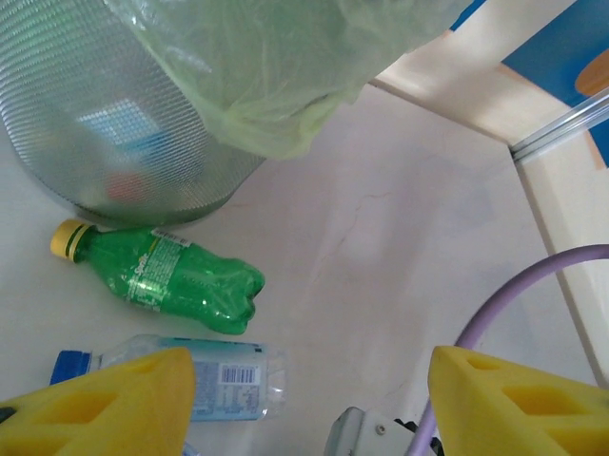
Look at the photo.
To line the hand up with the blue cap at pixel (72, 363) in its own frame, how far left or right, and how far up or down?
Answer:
left 152 millimeters; down 110 millimeters
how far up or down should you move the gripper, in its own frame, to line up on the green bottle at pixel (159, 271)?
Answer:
down 76 millimeters
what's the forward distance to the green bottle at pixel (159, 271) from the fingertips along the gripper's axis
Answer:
163 millimeters
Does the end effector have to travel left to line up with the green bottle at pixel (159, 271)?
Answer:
yes
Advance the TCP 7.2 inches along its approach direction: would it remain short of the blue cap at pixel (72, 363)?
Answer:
no
